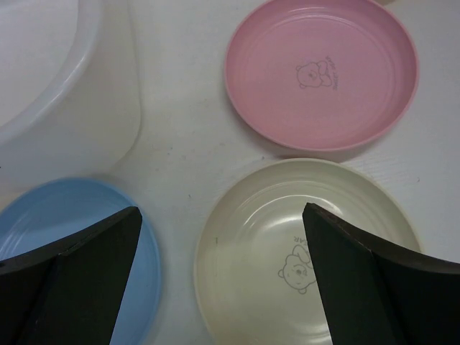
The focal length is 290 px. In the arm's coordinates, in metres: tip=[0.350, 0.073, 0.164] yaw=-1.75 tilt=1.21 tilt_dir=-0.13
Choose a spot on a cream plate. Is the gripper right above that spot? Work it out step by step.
Cream plate: at (257, 294)
Spot straight below the gripper: (244, 239)
Gap right in the image ≈ 0.010 m
Gap up in the image ≈ -0.050 m
Image right, in the arm's axes = (cos(yaw), sin(yaw)) = (cos(-1.75), sin(-1.75)) = (-0.178, -0.984)
Image up, in the arm's axes = (-sin(yaw), cos(yaw)) = (0.984, -0.178)
Move = gap right × image right + gap up × image up = 0.010 × (-0.178, -0.984) + (-0.050) × (0.984, -0.178) = (-0.051, -0.001) m
New position = tip + move = (0.350, 0.073) + (-0.051, -0.001) = (0.299, 0.072) m
Length of the move = √((-0.051)² + (-0.001)²) = 0.051 m
Lined up (within 0.02 m)? 0.051 ≥ 0.02, so no
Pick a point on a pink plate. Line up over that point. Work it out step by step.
Pink plate: at (321, 72)
Spot straight below the gripper: (244, 239)
Gap right in the image ≈ 0.093 m
Gap up in the image ≈ 0.182 m
Image right, in the arm's axes = (cos(yaw), sin(yaw)) = (cos(-1.75), sin(-1.75)) = (-0.178, -0.984)
Image up, in the arm's axes = (-sin(yaw), cos(yaw)) = (0.984, -0.178)
Move = gap right × image right + gap up × image up = 0.093 × (-0.178, -0.984) + 0.182 × (0.984, -0.178) = (0.163, -0.124) m
New position = tip + move = (0.350, 0.073) + (0.163, -0.124) = (0.513, -0.051) m
Length of the move = √(0.163² + (-0.124)²) = 0.205 m
Lined up to begin with (within 0.02 m)? 0.205 ≥ 0.02, so no
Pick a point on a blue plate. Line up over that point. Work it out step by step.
Blue plate: at (56, 210)
Spot straight below the gripper: (244, 239)
Gap right in the image ≈ -0.201 m
Gap up in the image ≈ 0.035 m
Image right, in the arm's axes = (cos(yaw), sin(yaw)) = (cos(-1.75), sin(-1.75)) = (-0.178, -0.984)
Image up, in the arm's axes = (-sin(yaw), cos(yaw)) = (0.984, -0.178)
Move = gap right × image right + gap up × image up = -0.201 × (-0.178, -0.984) + 0.035 × (0.984, -0.178) = (0.070, 0.192) m
New position = tip + move = (0.350, 0.073) + (0.070, 0.192) = (0.420, 0.265) m
Length of the move = √(0.070² + 0.192²) = 0.204 m
Lined up to begin with (within 0.02 m)? 0.204 ≥ 0.02, so no
